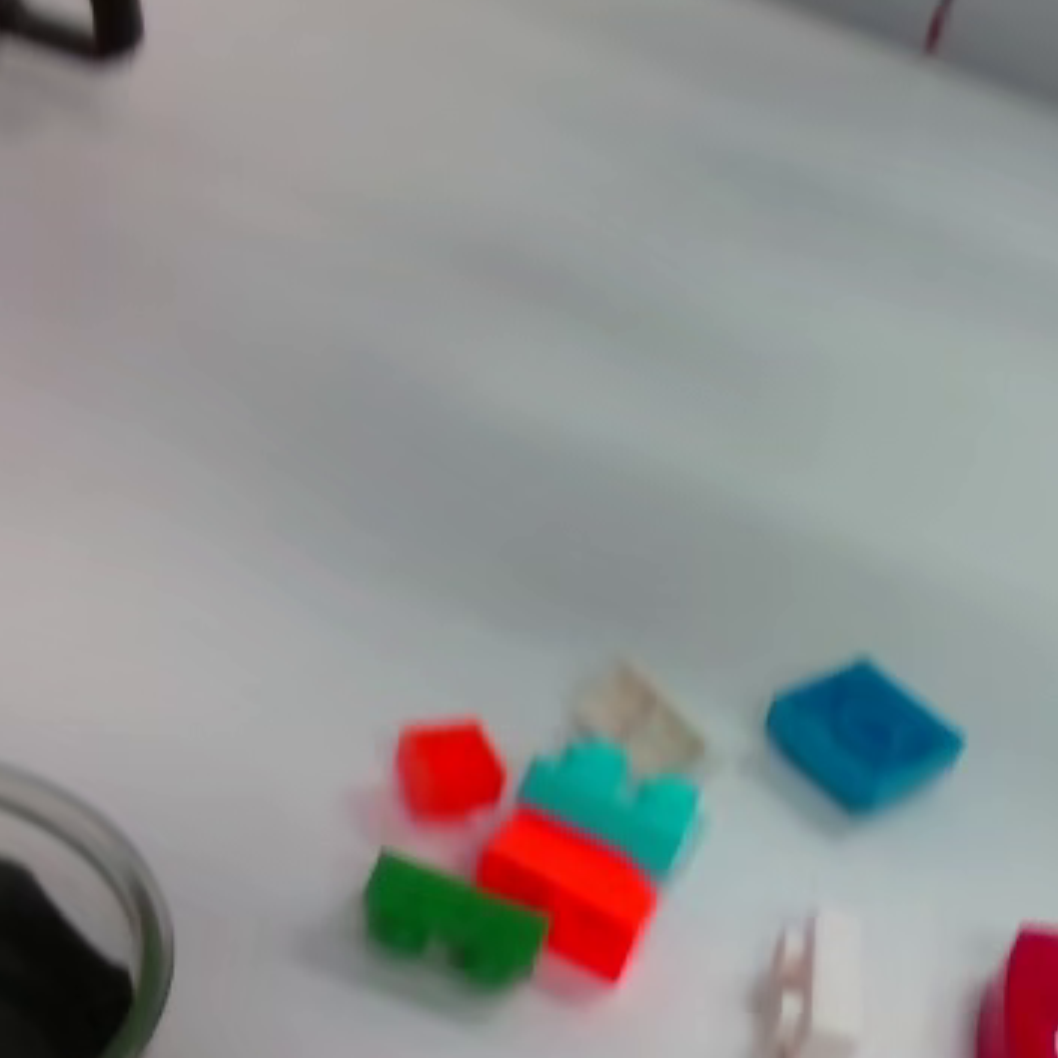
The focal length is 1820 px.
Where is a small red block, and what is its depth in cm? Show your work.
Position in the image: (448, 765)
Edges: (400, 776), (501, 764)
Size in the image = sqrt((501 - 400)^2 + (776 - 764)^2) = 102 px
Real size ≈ 1.9 cm
Distance = focal length * real size / size in the image = 1820 * 1.9 / 102 = 33.9 cm
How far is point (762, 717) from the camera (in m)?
0.396
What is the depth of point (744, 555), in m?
0.446
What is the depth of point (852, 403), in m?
0.529
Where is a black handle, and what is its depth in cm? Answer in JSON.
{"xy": [115, 31], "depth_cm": 50.2}
